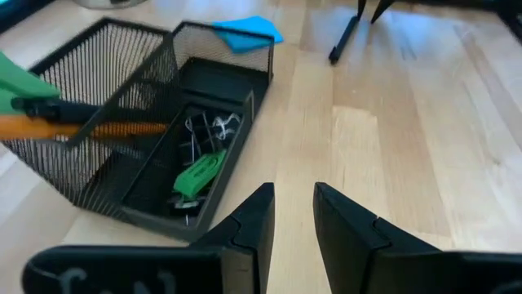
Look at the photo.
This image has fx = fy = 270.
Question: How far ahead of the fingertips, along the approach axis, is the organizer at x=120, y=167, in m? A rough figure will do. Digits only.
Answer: 0.06

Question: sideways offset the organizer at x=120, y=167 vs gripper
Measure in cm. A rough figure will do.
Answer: left by 10

